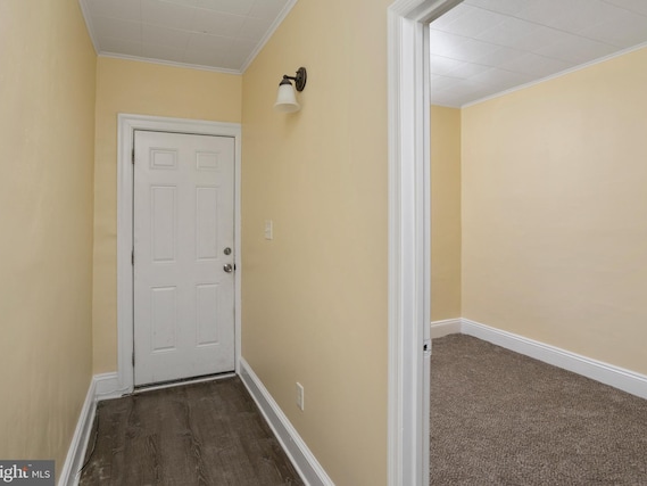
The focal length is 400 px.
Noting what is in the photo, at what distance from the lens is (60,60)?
1.84m

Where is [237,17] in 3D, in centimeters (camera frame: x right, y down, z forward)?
(-51, -135, 243)

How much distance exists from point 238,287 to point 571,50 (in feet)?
10.2

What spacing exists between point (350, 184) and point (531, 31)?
180 cm

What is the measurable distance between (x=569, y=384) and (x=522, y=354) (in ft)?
2.12

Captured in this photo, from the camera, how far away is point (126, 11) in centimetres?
240

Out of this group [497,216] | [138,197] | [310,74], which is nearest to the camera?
[310,74]

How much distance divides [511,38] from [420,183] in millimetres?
1906

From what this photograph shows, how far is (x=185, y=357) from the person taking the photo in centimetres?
333

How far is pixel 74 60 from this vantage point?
7.17 ft

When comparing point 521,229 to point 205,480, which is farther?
point 521,229

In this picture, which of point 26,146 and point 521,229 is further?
point 521,229

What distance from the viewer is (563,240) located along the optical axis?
130 inches

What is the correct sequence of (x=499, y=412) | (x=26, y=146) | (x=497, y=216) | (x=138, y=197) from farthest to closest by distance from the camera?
(x=497, y=216), (x=138, y=197), (x=499, y=412), (x=26, y=146)

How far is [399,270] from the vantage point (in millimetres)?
1297

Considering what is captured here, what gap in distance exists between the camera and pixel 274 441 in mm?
2426

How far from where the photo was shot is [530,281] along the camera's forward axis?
3632 mm

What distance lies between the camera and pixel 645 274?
9.02ft

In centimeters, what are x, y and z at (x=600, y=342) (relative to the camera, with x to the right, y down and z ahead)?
(217, 77, 306)

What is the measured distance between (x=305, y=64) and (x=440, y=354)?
2.86 meters

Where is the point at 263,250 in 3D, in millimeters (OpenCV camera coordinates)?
(-422, 56, 2856)

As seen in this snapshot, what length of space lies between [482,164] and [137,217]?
3.28m
